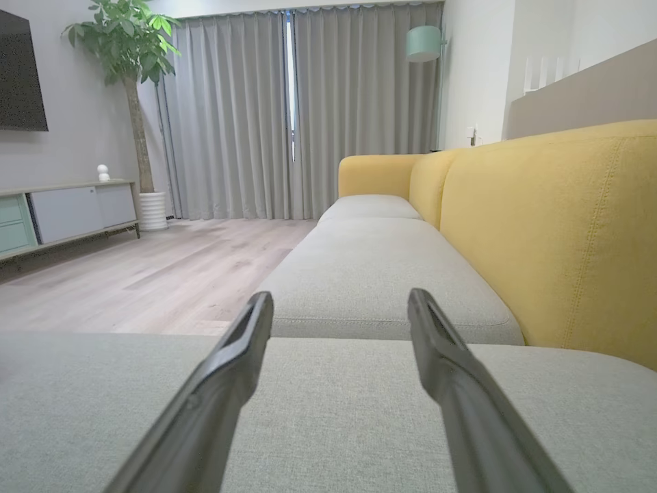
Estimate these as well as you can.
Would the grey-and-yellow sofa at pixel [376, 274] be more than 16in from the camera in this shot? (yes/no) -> yes
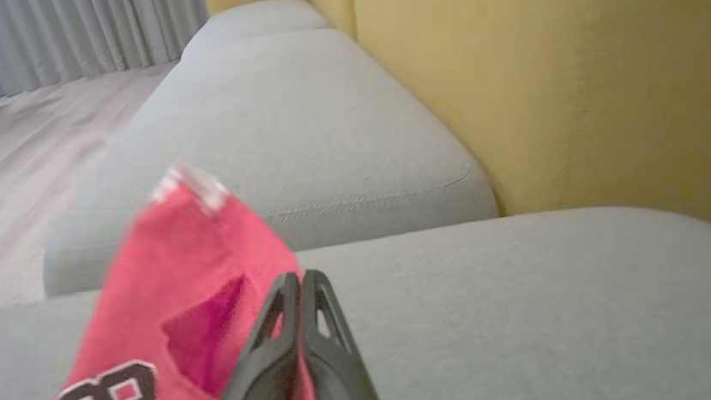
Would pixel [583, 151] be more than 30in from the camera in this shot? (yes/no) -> no
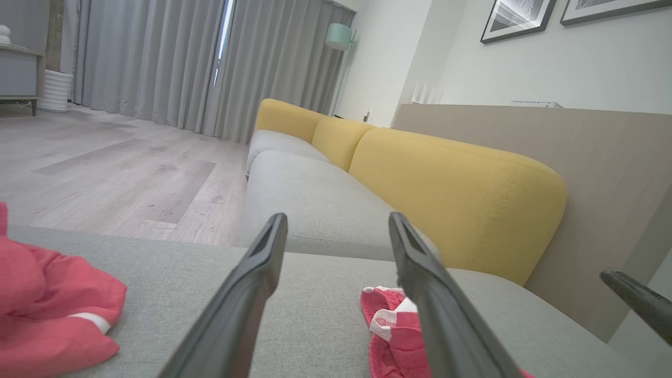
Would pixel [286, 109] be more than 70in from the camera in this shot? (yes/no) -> yes
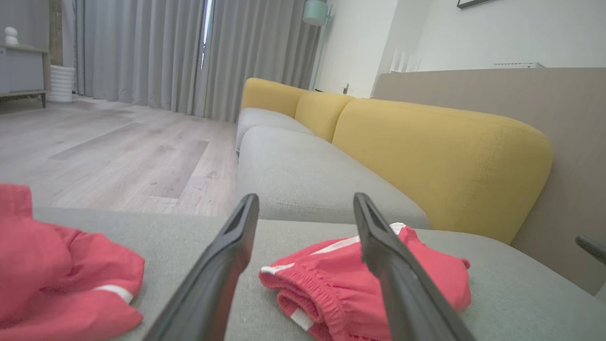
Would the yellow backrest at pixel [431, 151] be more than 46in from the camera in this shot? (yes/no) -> no
